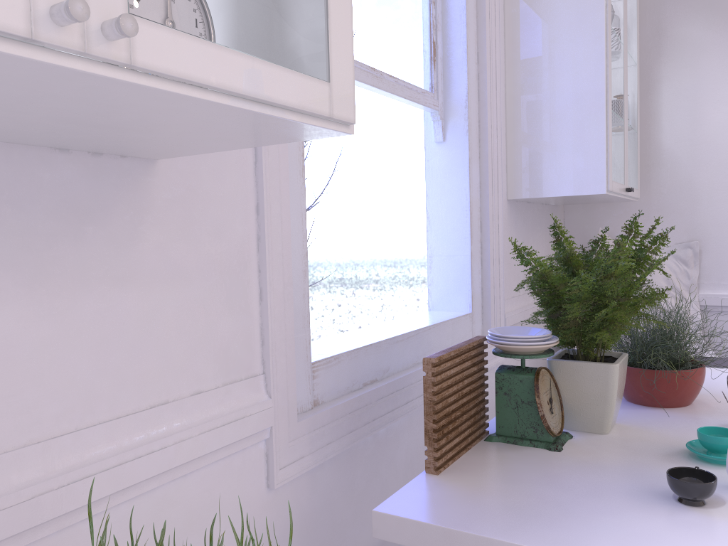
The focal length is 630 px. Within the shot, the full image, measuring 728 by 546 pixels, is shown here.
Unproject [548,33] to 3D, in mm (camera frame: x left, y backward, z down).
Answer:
(-719, -2457, -935)

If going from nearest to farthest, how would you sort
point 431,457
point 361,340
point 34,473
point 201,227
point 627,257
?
point 34,473
point 201,227
point 431,457
point 627,257
point 361,340

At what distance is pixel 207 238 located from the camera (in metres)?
1.15

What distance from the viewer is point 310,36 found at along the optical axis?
2.44 ft

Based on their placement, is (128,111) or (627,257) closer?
(128,111)

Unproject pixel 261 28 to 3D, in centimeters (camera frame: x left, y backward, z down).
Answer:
(11, -67, -26)

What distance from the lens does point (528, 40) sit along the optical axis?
2497 mm

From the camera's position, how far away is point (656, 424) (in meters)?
1.55

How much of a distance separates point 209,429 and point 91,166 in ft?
1.61

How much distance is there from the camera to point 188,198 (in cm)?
111

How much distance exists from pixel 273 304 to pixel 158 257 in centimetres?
30

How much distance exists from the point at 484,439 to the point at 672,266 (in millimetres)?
2087

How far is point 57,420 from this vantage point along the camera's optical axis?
0.90 meters

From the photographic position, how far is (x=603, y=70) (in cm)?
236

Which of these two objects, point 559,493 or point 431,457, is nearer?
point 559,493

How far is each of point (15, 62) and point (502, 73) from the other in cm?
231

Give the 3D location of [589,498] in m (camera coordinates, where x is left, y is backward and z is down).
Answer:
(-0.40, -1.13, 0.40)

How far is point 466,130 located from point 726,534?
164 centimetres

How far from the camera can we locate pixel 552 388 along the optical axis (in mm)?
1474

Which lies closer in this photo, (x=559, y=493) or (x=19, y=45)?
(x=19, y=45)

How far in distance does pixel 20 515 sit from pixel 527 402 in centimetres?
101

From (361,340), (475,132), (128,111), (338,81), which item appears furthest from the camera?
(475,132)

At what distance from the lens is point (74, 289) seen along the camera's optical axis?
920 mm
